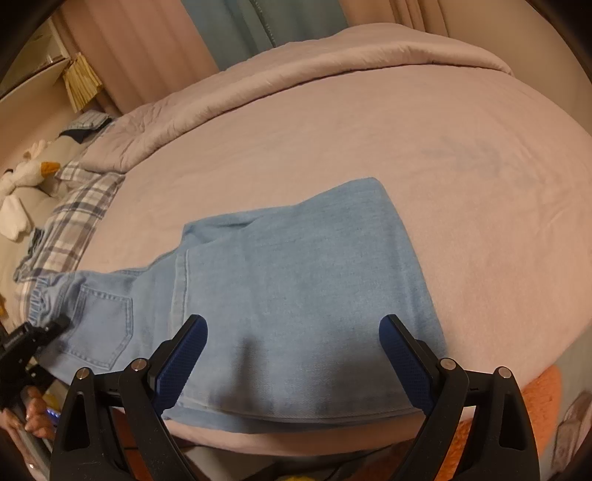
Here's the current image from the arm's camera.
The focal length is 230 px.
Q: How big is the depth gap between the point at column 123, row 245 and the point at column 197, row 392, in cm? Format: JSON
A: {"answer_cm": 20.9}
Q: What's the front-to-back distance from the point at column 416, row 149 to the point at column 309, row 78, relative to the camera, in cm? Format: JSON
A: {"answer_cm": 27.3}
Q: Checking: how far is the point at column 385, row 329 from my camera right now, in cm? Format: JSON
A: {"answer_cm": 10.1}
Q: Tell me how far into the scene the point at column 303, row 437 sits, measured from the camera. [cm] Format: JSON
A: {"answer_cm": 11.7}
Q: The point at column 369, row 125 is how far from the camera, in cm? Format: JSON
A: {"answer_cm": 28.1}
